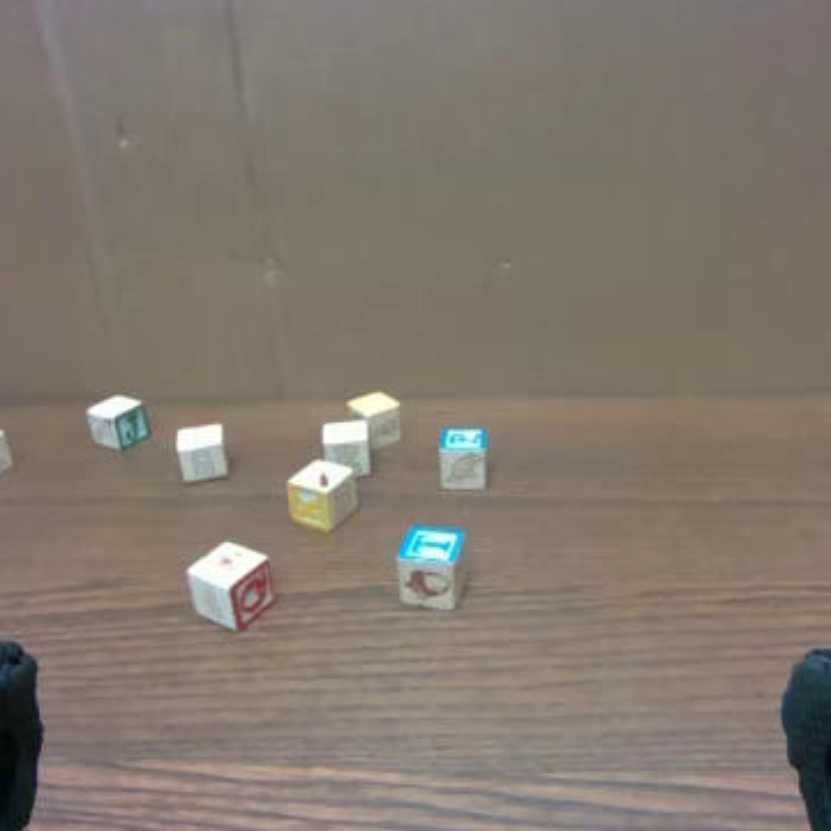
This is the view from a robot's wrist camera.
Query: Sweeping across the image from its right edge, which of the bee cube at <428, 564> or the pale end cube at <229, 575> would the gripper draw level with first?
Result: the bee cube
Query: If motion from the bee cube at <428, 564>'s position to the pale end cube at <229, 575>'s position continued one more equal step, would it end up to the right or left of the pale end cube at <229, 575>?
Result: left
